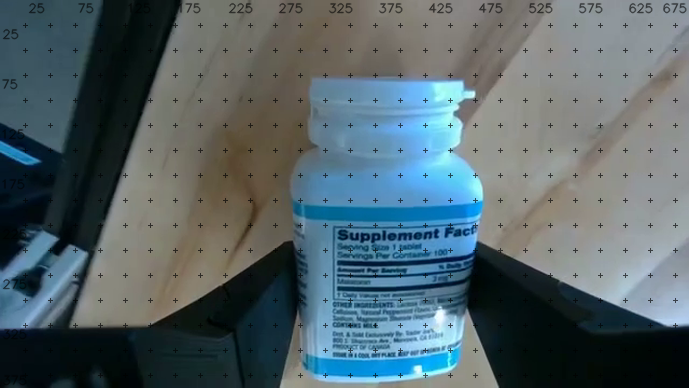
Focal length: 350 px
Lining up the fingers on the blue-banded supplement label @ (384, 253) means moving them 0.003 m to the left and 0.015 m up.
